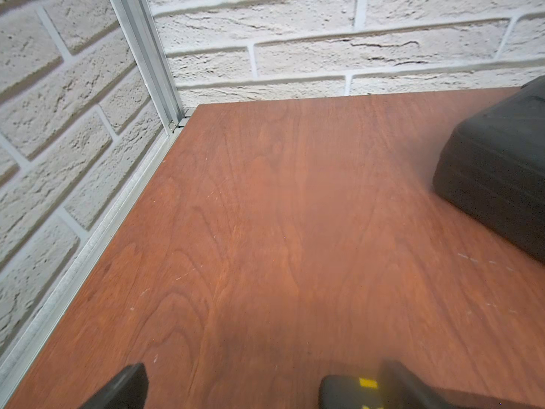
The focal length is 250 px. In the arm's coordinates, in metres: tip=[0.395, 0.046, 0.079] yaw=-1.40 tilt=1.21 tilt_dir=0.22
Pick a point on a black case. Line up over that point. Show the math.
Black case: at (531, 169)
Spot straight below the gripper: (282, 405)
Offset right in the picture ≈ 0.169 m
Offset up in the picture ≈ 0.106 m
Picture right, in the arm's axes = (cos(yaw), sin(yaw)) = (cos(-1.40), sin(-1.40)) = (0.170, -0.985)
Picture up, in the arm's axes = (-sin(yaw), cos(yaw)) = (0.985, 0.170)
Move = offset right × picture right + offset up × picture up = 0.169 × (0.170, -0.985) + 0.106 × (0.985, 0.170) = (0.133, -0.148) m
New position = tip + move = (0.395, 0.046) + (0.133, -0.148) = (0.528, -0.102) m
Length of the move = √(0.133² + (-0.148)²) = 0.199 m
Lined up before moving (within 0.02 m)? 0.199 ≥ 0.02, so no
